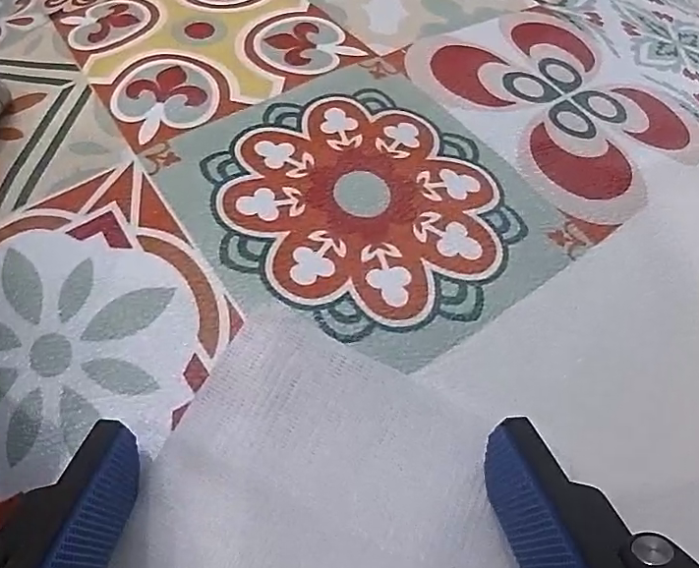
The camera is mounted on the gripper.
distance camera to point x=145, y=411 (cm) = 12.5
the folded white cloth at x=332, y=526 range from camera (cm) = 11.2
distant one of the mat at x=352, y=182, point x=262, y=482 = mat at x=352, y=182
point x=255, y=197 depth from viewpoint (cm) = 16.1
